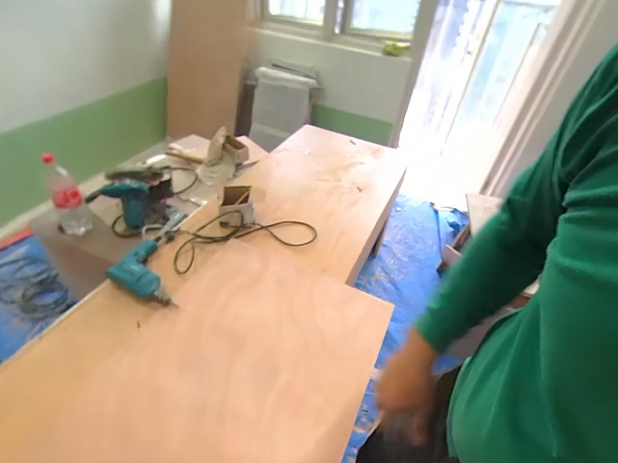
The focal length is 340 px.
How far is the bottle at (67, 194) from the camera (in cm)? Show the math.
Edges: (50, 154), (76, 235)
Physical size: about 29.2 cm
Size in pixels = sqrt((76 - 50)^2 + (235 - 154)^2) = 85 px
Distance from the camera = focal length * physical size / size in pixels = 340 * 29.2 / 85 = 116.8 cm
